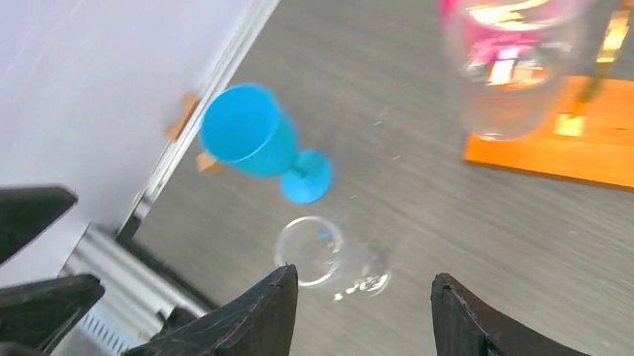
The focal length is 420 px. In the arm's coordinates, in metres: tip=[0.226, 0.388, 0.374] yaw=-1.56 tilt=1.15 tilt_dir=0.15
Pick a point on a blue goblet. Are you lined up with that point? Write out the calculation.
Blue goblet: pixel (249, 130)
Spot straight below the gripper: (454, 321)
Offset right in the image: about -0.204 m
Offset up in the image: about 0.202 m
Image right, in the arm's axes = (cos(yaw), sin(yaw)) = (cos(-1.56), sin(-1.56)) = (0.011, -1.000)
Image up, in the arm's axes = (-sin(yaw), cos(yaw)) = (1.000, 0.011)
Move = offset right * image right + offset up * image up = -0.204 * (0.011, -1.000) + 0.202 * (1.000, 0.011) = (0.200, 0.206) m
New position = tip + move = (0.226, 0.388) + (0.200, 0.206) = (0.426, 0.594) m
Distance to move = sqrt(0.200^2 + 0.206^2) = 0.287 m
Lined up (within 0.02 m)? 0.287 >= 0.02, so no
